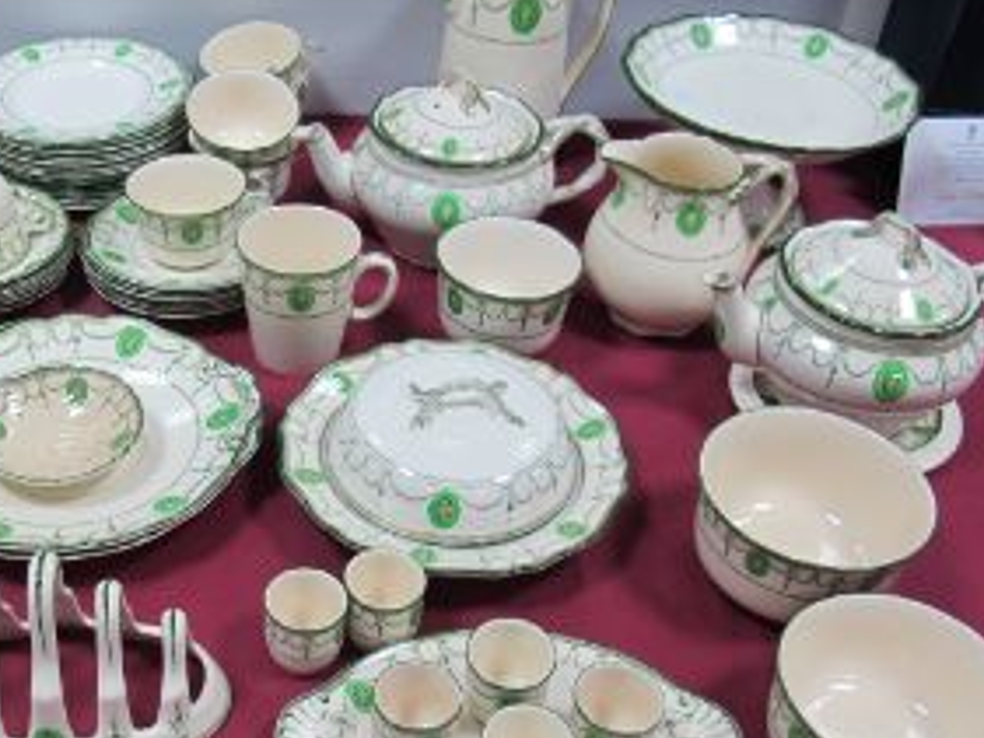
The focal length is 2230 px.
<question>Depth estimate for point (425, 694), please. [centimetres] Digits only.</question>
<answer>126.5</answer>
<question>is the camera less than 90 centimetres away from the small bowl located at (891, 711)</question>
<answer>no</answer>
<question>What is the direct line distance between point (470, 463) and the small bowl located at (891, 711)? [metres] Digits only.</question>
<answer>0.282</answer>
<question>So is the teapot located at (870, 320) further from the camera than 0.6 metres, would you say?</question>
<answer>yes</answer>
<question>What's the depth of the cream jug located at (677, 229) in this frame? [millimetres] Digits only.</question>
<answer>1458</answer>
